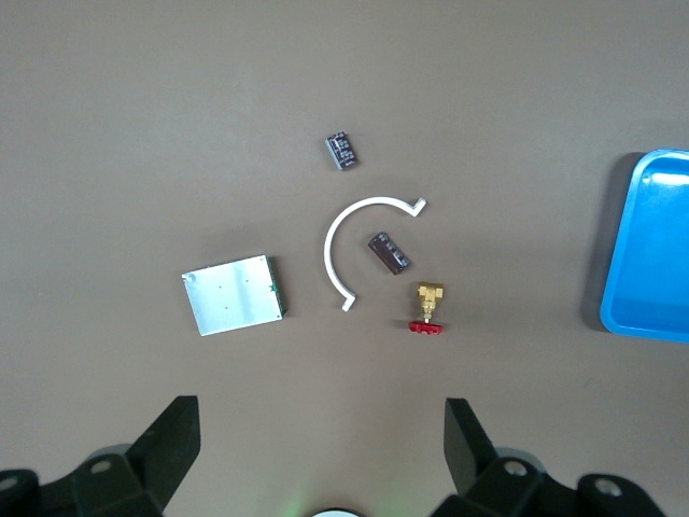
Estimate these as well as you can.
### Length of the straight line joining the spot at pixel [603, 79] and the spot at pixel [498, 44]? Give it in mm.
152 millimetres

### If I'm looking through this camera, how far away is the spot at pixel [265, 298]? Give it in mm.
612 millimetres

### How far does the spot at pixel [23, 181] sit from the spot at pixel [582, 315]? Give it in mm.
879 millimetres

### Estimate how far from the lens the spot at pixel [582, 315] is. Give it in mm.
630 millimetres

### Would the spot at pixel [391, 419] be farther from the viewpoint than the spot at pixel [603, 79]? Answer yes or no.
Yes

